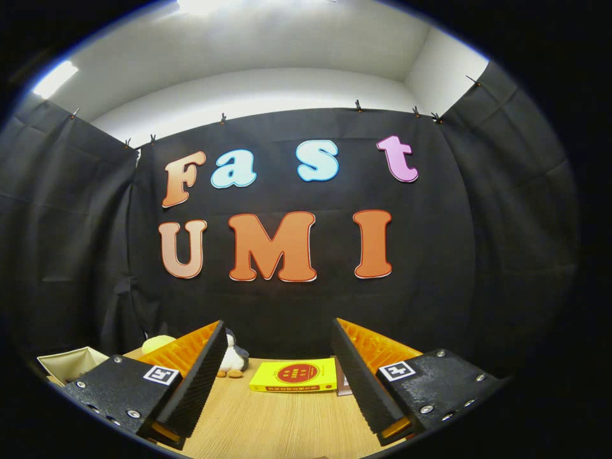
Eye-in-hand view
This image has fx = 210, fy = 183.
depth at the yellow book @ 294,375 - 19.0 inches
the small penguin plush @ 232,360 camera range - 20.6 inches
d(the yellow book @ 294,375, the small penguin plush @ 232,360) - 8.4 inches
